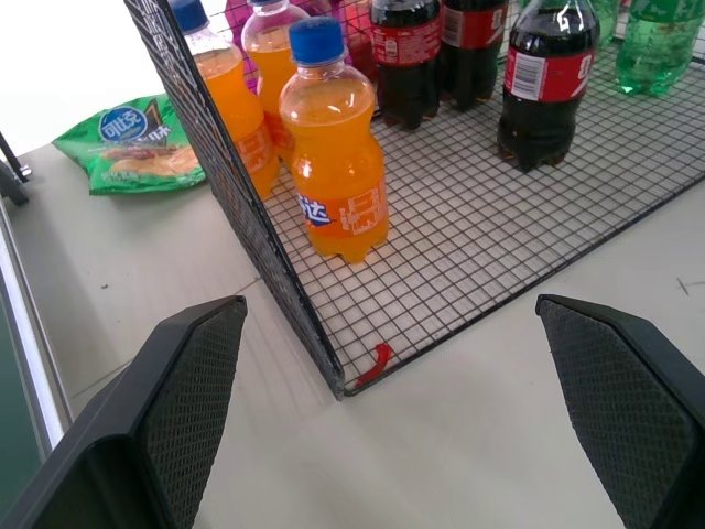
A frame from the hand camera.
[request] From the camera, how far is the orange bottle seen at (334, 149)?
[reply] Roughly 254 mm.
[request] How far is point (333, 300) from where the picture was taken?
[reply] Estimated at 302 mm.
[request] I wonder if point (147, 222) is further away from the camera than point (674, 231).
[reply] Yes
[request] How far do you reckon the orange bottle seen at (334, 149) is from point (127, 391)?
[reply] Straight line: 211 mm.
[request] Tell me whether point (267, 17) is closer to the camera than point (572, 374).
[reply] No
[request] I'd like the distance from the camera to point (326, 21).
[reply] Close to 226 mm.
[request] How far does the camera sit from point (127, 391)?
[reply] The camera is 64 mm from point (127, 391).
